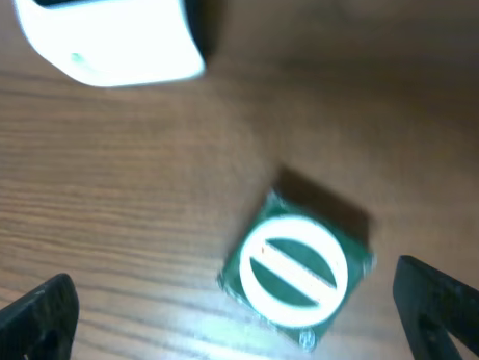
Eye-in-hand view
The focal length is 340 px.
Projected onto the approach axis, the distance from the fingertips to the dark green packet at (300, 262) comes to 6.9 centimetres.
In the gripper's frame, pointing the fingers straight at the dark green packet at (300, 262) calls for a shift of 4.0 centimetres to the right and 4.5 centimetres down.
